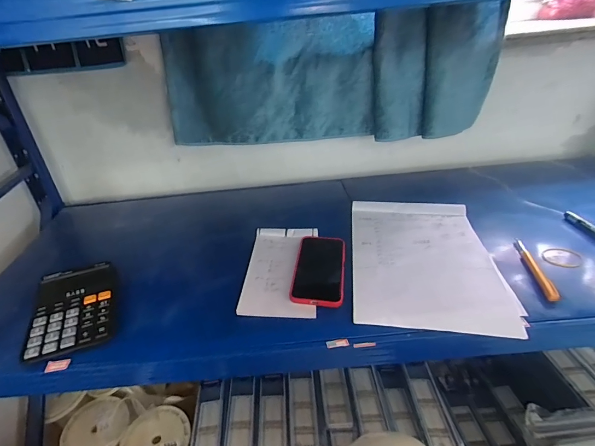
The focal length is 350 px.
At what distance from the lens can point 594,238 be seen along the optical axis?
0.653 metres

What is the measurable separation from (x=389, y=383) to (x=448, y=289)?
1.234 ft

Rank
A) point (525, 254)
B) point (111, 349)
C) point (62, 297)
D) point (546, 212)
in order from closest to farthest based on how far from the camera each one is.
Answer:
1. point (111, 349)
2. point (62, 297)
3. point (525, 254)
4. point (546, 212)

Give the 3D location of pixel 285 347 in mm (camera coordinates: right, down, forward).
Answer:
(-19, 173, 483)

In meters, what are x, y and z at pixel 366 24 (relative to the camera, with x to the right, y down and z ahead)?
(0.144, -0.425, 0.761)

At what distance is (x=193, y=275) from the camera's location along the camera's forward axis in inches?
22.91

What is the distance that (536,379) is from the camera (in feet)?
2.758

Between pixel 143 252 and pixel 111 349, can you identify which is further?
pixel 143 252

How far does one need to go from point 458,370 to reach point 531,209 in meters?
0.465

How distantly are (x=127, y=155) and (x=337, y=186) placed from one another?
1.795 ft

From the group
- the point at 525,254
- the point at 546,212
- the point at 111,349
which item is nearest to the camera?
the point at 111,349

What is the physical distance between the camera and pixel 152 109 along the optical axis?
806 millimetres

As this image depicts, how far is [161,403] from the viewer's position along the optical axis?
74.9cm

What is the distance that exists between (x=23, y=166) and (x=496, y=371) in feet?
4.113

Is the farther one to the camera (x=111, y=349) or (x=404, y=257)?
(x=404, y=257)

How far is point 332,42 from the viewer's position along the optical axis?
0.753 metres

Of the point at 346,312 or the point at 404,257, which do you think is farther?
the point at 404,257

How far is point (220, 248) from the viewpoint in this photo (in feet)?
2.182

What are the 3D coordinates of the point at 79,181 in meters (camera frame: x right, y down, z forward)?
(-0.581, -0.110, 0.878)

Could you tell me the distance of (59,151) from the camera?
82.4cm

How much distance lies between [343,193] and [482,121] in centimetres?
79.0

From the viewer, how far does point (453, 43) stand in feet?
2.466

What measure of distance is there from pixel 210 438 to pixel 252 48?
2.588 feet
